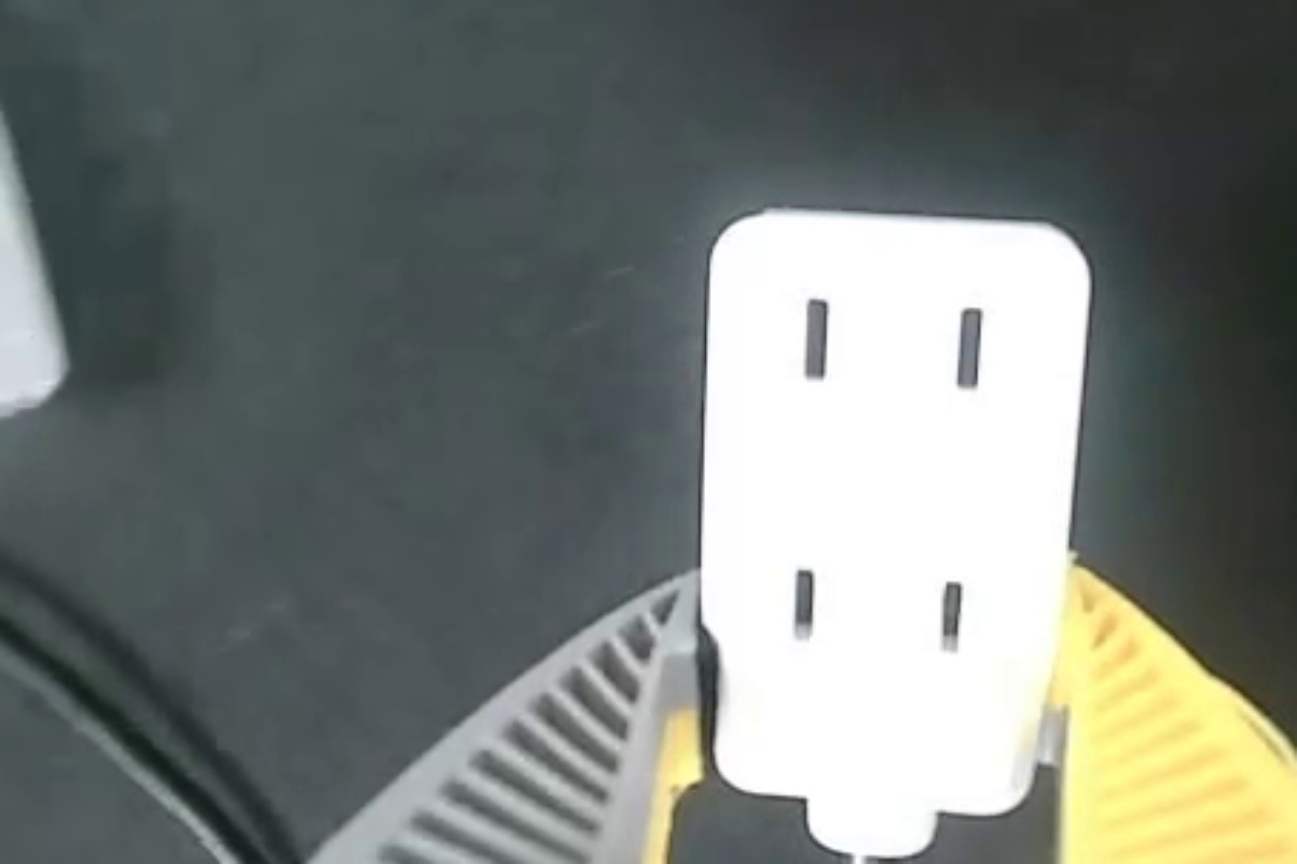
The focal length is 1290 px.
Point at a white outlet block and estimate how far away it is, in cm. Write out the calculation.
Location: (896, 517)
Endpoints: (876, 854), (902, 216)
Span in the image = sqrt((902 - 876)**2 + (854 - 216)**2) = 639 px
True span ~ 6.0 cm
Distance = focal length * true span / span in the image = 1290 * 6.0 / 639 = 12.1 cm
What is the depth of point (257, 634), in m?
0.185
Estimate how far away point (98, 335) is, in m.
0.174
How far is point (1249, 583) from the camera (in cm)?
17.8
